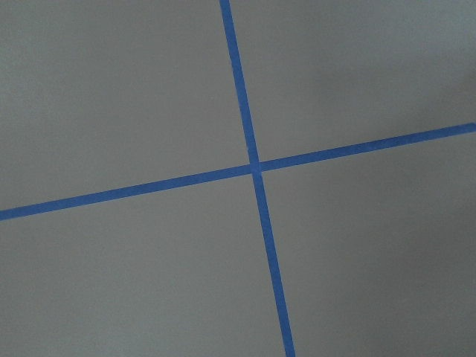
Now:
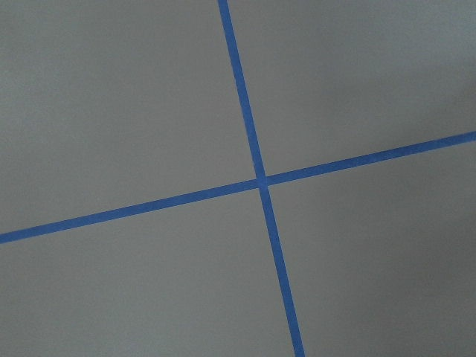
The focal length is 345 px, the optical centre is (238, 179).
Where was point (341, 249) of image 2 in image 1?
[333, 238]
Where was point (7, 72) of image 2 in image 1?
out of view
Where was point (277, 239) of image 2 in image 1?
[269, 226]
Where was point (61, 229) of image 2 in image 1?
[46, 210]
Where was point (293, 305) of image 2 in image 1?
[283, 293]
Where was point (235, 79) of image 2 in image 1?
[231, 61]
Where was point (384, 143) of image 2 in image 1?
[381, 131]
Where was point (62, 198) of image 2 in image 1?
[47, 178]
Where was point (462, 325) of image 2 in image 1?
[451, 316]
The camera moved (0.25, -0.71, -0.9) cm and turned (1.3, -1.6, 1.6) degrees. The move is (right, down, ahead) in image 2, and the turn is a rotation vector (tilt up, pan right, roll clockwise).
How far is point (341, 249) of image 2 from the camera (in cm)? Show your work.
In image 1: (333, 238)
Lens distortion: small
Corrected for the turn = (333, 238) rotated by (-1.3, 1.6, -1.6) degrees = (346, 244)
Shift in x = 346 - 341 = 5 px, too small to triangulate
Estimated depth ≈ 36.6 cm
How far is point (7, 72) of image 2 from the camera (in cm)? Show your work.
In image 1: out of view, so can't triangulate
Estimated depth ≈ 37.2 cm
